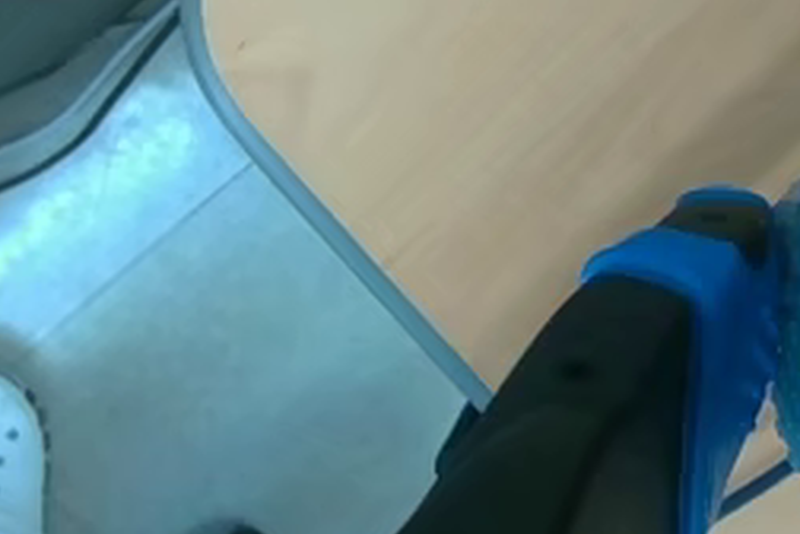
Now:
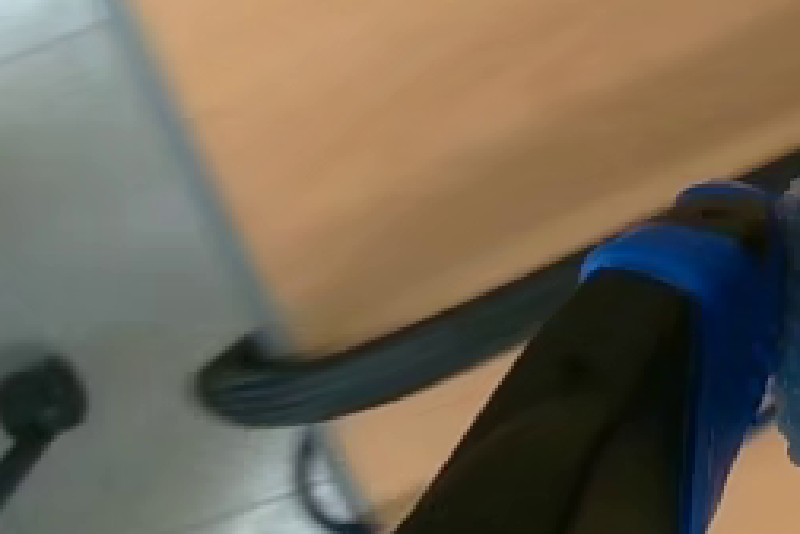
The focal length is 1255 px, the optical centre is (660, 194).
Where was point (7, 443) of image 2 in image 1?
out of view
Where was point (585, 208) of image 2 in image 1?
hidden
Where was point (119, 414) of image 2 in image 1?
out of view
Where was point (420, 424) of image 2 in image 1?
hidden
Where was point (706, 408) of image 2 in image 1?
on the gripper
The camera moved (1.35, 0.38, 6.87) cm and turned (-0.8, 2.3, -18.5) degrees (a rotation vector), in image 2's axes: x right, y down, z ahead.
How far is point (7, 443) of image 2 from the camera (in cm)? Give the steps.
Same point in image 1: out of view, so can't triangulate
Depth ≈ 111.5 cm
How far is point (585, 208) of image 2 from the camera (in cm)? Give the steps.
Same point in image 1: hidden, so can't triangulate
Depth ≈ 30.6 cm
